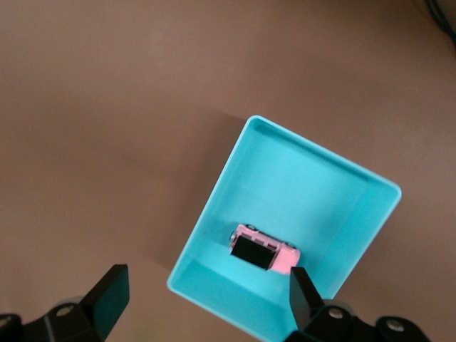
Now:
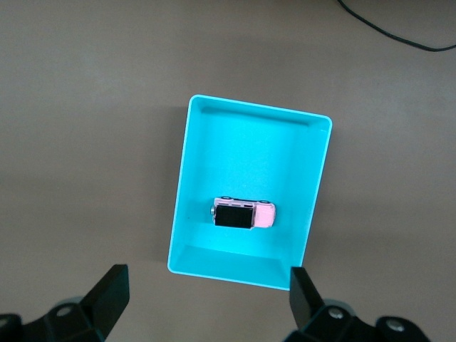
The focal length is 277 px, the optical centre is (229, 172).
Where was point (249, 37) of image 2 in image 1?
[335, 64]
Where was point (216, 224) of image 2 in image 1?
[233, 253]
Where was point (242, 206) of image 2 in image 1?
[266, 244]
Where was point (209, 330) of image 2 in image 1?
out of view
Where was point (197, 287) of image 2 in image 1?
[191, 304]
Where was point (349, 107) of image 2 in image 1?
[422, 176]
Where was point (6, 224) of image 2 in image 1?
[28, 176]
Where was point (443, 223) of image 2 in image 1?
out of view
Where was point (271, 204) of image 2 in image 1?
[297, 251]
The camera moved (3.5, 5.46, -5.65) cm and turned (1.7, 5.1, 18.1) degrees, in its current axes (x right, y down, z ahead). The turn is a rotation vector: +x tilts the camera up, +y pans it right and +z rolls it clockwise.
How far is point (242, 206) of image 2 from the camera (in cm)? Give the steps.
Same point in image 1: (266, 244)
Lens distortion: small
Without the rotation = (266, 244) rotated by (-1.7, -5.1, -18.1) degrees = (263, 241)
Disparity in y = 241 − 206 = 35 px
Pixels from centre = 241 − 172 = 69 px
Depth = (focal length × move down − pixels from centre × move ahead) ÷ disparity = (277 × 5.46 − 69 × (-5.65)) ÷ 35 = (1512.42 − (-389.85)) ÷ 35 = 1902.27 ÷ 35 = 54.4 cm
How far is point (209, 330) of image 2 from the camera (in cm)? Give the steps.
Same point in image 1: out of view, so can't triangulate
Depth by eye ≈ 63.2 cm
